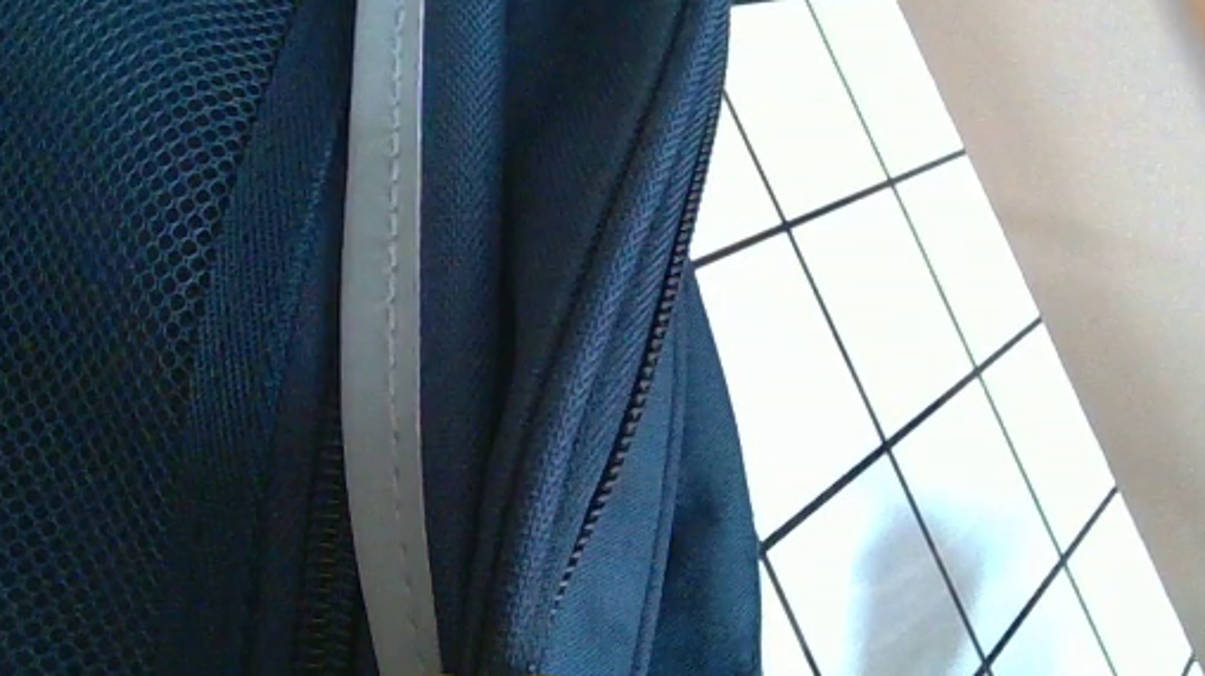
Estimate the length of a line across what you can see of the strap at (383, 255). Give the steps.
Real span ≈ 1.0 cm
Edges: (343, 256), (419, 255)
Apparent span = √((419 - 343)² + (256 - 255)²) = 76 px
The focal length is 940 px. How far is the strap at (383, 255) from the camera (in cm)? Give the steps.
Distance = focal length · real span / apparent span = 940 · 1.0 / 76 = 12.4 cm
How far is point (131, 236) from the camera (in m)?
0.137
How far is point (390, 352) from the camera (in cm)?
11.7
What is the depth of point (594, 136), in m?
0.118
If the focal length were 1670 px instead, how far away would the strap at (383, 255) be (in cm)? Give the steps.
Distance = focal length · real span / apparent span = 1670 · 1.0 / 76 = 22.0 cm
